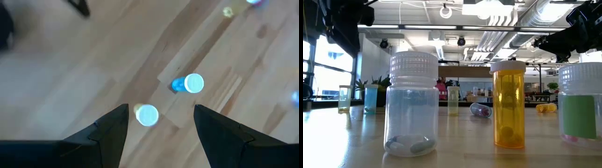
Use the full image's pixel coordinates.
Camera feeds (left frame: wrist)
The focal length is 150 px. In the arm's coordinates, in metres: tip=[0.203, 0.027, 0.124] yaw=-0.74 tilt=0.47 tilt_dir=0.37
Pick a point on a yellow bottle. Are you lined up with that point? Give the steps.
Yellow bottle: at (147, 114)
Going straight down, the gripper lands at: (144, 104)
Gap right in the image ≈ 0.005 m
Gap up in the image ≈ -0.013 m
Image right, in the arm's axes = (cos(yaw), sin(yaw)) = (cos(-0.74), sin(-0.74)) = (0.738, -0.674)
Image up, in the arm's axes = (-sin(yaw), cos(yaw)) = (0.674, 0.738)
Move = gap right * image right + gap up * image up = 0.005 * (0.738, -0.674) + (-0.013) * (0.674, 0.738) = (-0.005, -0.013) m
Target = tip + move = (0.203, 0.027) + (-0.005, -0.013) = (0.198, 0.014) m
Distance to move = sqrt((-0.005)^2 + (-0.013)^2) = 0.014 m
Lined up (within 0.02 m)? 0.014 < 0.02, so yes
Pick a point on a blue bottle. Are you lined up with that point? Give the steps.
Blue bottle: at (188, 84)
Going straight down, the gripper lands at: (144, 104)
Gap right in the image ≈ 0.061 m
Gap up in the image ≈ 0.027 m
Image right, in the arm's axes = (cos(yaw), sin(yaw)) = (cos(-0.74), sin(-0.74)) = (0.738, -0.674)
Image up, in the arm's axes = (-sin(yaw), cos(yaw)) = (0.674, 0.738)
Move = gap right * image right + gap up * image up = 0.061 * (0.738, -0.674) + 0.027 * (0.674, 0.738) = (0.063, -0.021) m
Target = tip + move = (0.203, 0.027) + (0.063, -0.021) = (0.266, 0.006) m
Distance to move = sqrt(0.063^2 + (-0.021)^2) = 0.066 m
Lined up (within 0.02 m)? 0.066 >= 0.02, so no
